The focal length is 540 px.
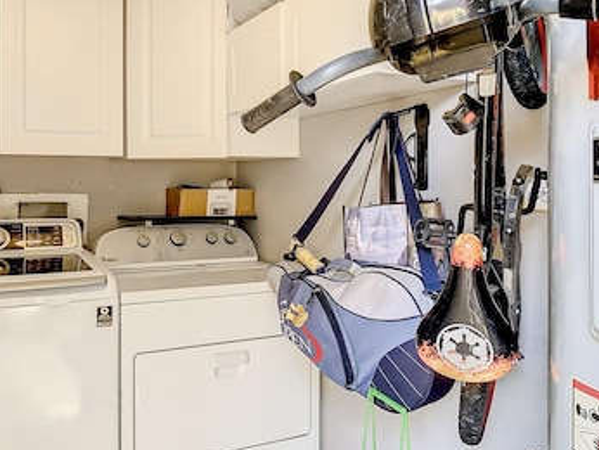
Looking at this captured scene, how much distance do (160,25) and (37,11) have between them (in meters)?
0.47

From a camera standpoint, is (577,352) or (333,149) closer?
(577,352)

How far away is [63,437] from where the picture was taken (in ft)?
5.69

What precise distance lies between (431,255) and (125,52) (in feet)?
4.99

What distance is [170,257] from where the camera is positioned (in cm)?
239

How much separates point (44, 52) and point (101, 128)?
35 centimetres

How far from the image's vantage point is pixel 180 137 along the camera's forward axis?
213 centimetres

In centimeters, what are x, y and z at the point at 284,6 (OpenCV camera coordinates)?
(-5, -69, 167)

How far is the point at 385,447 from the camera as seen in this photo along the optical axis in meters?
1.86

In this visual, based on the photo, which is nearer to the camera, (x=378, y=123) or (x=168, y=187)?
(x=378, y=123)

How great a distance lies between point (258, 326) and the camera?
6.65 feet

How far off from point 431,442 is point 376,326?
0.58 m

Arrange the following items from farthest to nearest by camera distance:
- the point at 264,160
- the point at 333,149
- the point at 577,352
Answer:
the point at 264,160
the point at 333,149
the point at 577,352

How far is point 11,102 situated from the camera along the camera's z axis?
1946 millimetres

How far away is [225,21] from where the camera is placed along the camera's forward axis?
207cm

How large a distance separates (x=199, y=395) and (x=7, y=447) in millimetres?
627

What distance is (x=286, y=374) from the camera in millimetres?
2084

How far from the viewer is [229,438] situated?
1.98m

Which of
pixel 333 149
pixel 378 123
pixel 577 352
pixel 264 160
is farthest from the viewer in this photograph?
pixel 264 160

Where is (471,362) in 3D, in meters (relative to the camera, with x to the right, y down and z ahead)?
(0.31, 0.25, 1.02)

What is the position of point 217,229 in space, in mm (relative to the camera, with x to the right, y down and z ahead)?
(-394, 17, 2511)

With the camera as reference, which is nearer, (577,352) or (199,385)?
(577,352)

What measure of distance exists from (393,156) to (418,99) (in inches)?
7.2
